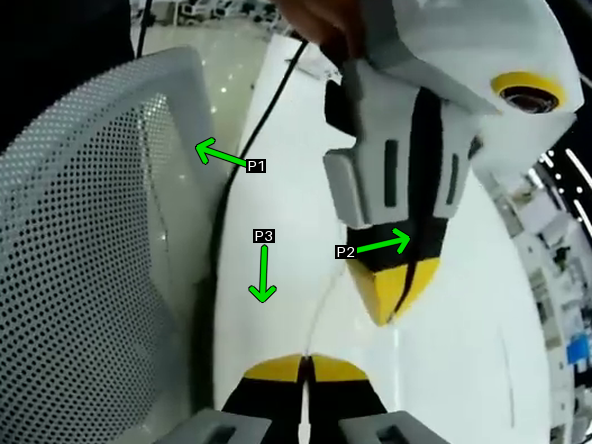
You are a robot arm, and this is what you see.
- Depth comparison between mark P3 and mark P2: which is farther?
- I'd go with mark P3.
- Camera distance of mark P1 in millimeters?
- Its depth is about 225 mm.
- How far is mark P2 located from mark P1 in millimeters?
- 214 mm
